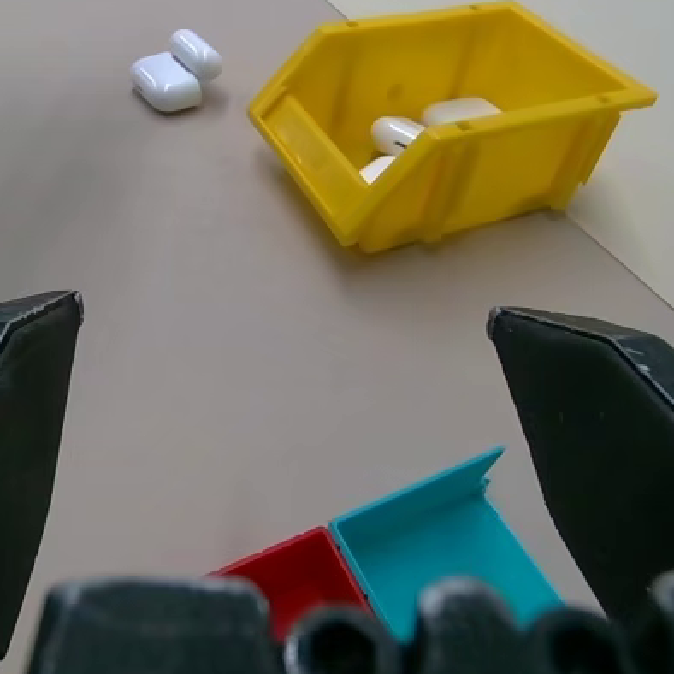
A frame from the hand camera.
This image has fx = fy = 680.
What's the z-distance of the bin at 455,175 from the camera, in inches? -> 12.3 in, roughly.
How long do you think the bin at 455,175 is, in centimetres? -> My estimate is 18.7 cm.
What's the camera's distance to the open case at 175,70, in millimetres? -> 431 mm from the camera.
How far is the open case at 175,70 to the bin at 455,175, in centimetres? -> Close to 20.3 cm.
